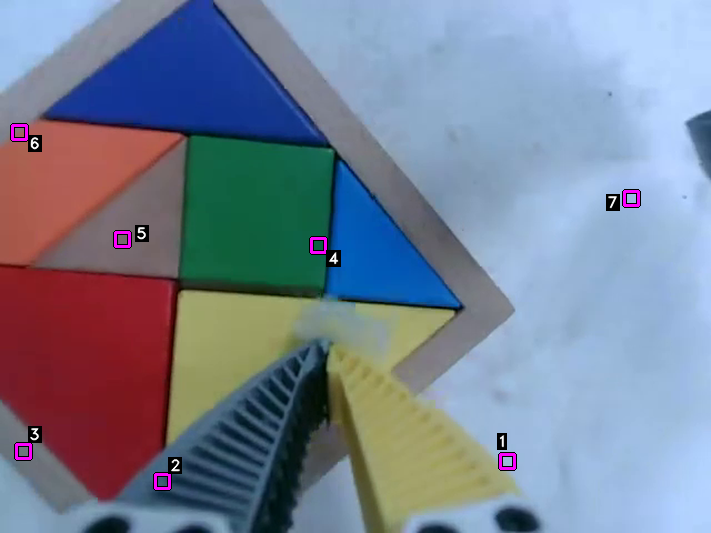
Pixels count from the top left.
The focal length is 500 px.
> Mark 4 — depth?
It's about 4.9 inches away.
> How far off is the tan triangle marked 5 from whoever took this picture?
I'd estimate 4.8 inches.
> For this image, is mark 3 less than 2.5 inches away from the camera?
no
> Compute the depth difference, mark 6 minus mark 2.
It's 1.4 inches deeper.
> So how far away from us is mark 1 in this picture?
5.5 inches from the camera.
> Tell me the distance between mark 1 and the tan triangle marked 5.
The distance is about 4.6 inches.
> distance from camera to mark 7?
5.5 inches or so.
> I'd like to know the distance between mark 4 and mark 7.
Somewhere around 3.5 inches.
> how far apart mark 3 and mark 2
Somewhere around 2.7 inches.
